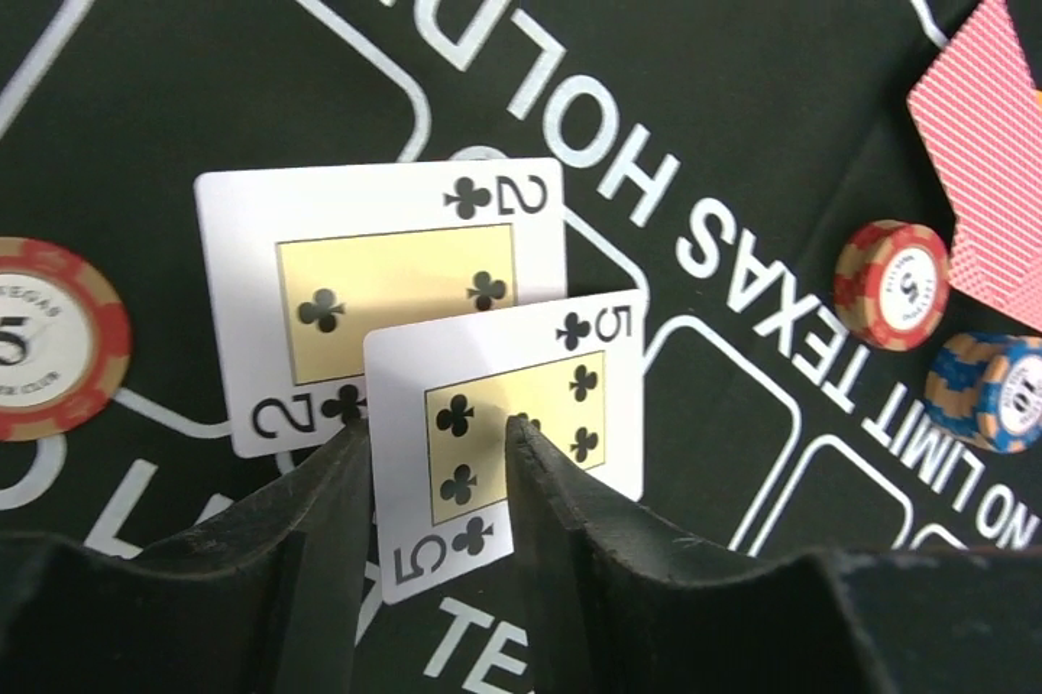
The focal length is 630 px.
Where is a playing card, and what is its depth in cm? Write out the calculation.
Position in the image: (353, 249)
Edges: (215, 315), (554, 298)
Size in pixels = √((554 − 215)² + (315 − 298)²) = 339 px
True size ≈ 8.4 cm
Distance from the camera = focal length × true size / size in pixels = 630 × 8.4 / 339 = 15.6 cm
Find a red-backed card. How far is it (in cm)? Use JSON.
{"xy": [976, 109], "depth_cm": 20.3}
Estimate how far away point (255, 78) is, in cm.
13.1
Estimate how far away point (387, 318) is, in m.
0.15
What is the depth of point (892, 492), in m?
0.23
